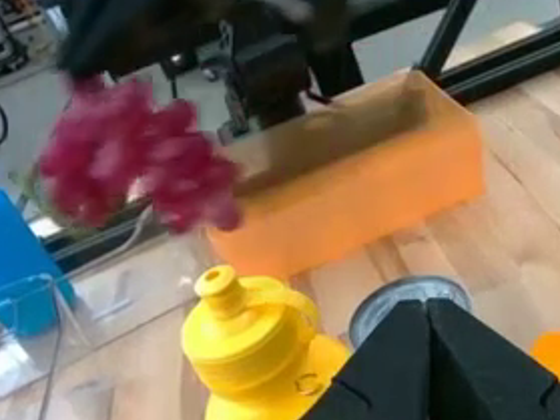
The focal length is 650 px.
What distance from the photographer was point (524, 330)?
425 mm

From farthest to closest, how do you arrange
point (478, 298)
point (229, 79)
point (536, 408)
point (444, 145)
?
point (229, 79)
point (444, 145)
point (478, 298)
point (536, 408)

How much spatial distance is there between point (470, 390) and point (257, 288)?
0.193m

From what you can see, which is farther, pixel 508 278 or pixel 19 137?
pixel 19 137

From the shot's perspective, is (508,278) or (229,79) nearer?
(508,278)

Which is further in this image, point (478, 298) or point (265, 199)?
point (265, 199)

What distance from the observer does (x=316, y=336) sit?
27.7cm

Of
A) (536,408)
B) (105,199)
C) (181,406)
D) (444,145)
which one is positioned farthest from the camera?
(444,145)

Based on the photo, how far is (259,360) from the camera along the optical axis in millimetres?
246

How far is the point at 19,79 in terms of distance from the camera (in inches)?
217.88

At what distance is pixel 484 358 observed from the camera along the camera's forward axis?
3.11 inches

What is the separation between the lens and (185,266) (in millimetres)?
674

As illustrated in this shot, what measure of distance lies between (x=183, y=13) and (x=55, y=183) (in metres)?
0.102

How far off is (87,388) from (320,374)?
1.184 feet

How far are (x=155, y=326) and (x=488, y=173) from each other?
1.111ft

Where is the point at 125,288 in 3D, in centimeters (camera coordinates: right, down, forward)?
(-15.4, 8.0, 68.7)

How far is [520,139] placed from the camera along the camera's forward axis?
24.57 inches

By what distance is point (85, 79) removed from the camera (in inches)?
12.53

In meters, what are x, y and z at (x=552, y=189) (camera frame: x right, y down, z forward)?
(0.236, -0.017, 0.538)

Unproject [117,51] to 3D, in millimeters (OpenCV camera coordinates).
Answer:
(-75, -74, 317)

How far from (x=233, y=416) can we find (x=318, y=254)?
320 millimetres

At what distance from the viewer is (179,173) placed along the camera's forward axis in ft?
1.073

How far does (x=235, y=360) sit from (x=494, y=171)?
426 millimetres
